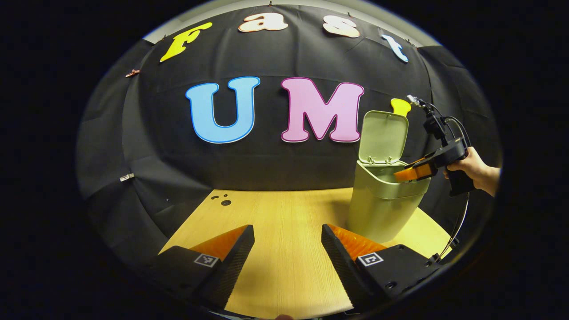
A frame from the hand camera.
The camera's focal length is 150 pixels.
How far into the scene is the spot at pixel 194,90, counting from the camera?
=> It's about 40.8 cm away.
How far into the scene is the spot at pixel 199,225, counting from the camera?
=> It's about 43.4 cm away.
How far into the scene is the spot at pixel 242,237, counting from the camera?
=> It's about 11.1 cm away.
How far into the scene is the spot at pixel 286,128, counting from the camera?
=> It's about 53.4 cm away.
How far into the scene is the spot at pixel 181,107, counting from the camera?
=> It's about 43.2 cm away.
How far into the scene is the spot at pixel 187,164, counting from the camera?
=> It's about 55.8 cm away.
